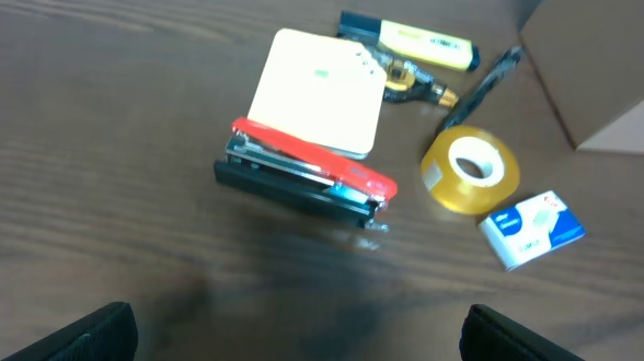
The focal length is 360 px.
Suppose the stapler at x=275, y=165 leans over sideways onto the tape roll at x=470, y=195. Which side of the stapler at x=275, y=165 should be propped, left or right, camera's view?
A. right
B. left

A

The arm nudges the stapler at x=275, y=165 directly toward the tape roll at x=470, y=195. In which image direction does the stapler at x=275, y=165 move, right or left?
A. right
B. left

A

